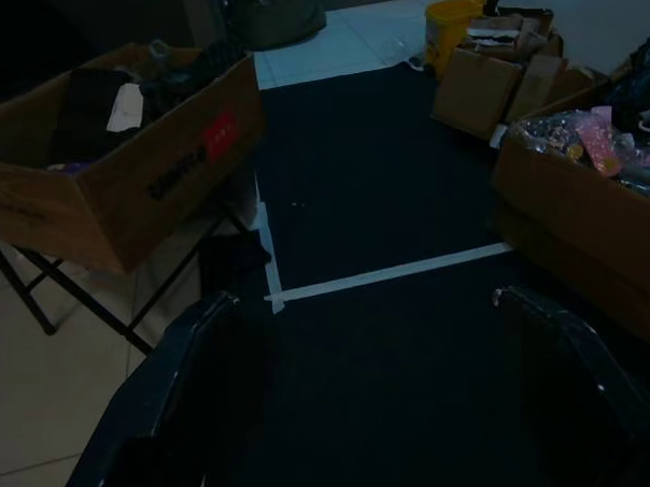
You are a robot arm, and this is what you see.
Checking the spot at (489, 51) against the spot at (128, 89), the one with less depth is the spot at (128, 89).
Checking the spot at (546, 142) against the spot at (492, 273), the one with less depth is the spot at (546, 142).
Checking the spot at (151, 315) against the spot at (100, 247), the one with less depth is the spot at (100, 247).
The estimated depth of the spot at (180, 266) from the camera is 103 centimeters.
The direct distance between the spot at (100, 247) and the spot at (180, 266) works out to 38 centimeters.
